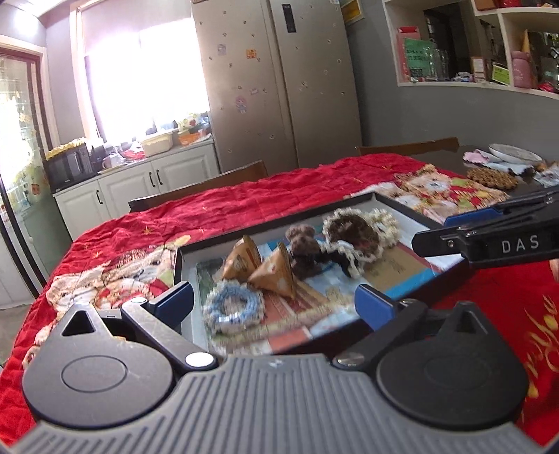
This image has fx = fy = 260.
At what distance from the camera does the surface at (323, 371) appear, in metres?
0.056 metres
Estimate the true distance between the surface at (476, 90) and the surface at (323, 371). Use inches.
47.1 inches
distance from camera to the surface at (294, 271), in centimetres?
29.2 centimetres
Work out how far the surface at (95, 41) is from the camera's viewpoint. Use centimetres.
144.9 centimetres
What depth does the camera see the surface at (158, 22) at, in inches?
61.1 inches
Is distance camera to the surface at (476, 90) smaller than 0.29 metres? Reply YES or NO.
NO
